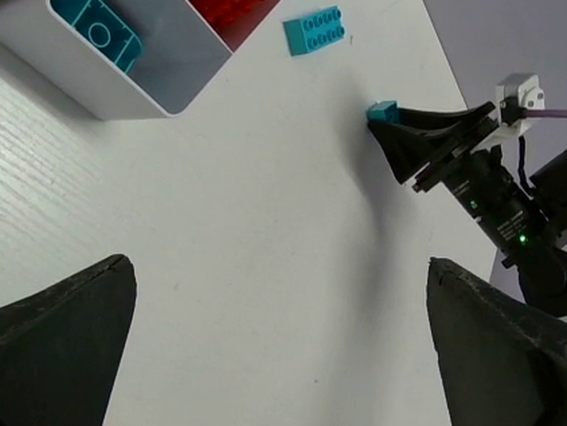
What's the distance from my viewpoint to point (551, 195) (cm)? Approx. 49.2 cm
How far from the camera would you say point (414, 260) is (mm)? Approx. 709 mm
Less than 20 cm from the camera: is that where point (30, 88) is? No
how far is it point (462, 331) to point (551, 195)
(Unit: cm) Approx. 43.7 cm
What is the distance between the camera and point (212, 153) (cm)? Approx. 42.1 cm
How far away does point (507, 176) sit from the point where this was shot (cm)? Approx. 52.1 cm
